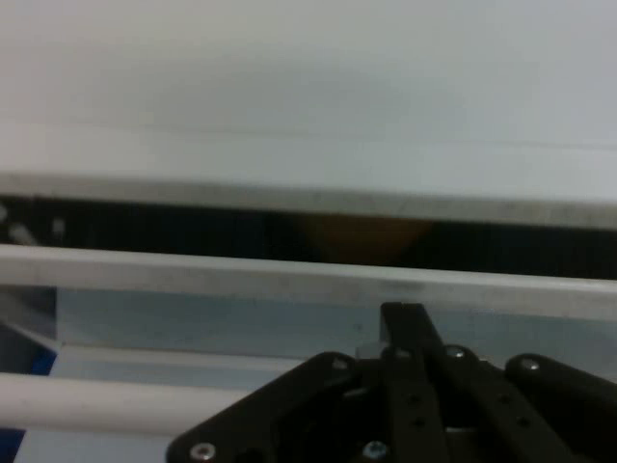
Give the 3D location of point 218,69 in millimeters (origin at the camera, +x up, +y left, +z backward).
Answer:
(58, 33, -212)

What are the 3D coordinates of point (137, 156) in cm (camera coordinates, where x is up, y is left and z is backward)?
(2.5, 5.8, -19.8)

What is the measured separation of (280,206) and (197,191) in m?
0.028

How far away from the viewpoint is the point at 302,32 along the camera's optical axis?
216 mm

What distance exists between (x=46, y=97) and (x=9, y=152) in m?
0.025

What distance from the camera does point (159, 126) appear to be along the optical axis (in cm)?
20.3

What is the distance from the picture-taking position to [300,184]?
0.632 feet

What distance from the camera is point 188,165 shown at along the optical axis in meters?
0.196

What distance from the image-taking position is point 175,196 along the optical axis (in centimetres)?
19.6

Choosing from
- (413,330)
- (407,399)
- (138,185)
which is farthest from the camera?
(138,185)

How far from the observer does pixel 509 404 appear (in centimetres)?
11.1

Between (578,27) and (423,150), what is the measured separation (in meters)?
0.076

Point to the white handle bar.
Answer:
(96, 400)

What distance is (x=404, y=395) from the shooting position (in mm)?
115

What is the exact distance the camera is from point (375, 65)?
210mm

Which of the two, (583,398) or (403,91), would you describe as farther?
(403,91)

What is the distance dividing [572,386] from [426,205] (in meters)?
0.079

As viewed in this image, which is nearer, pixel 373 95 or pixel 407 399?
pixel 407 399
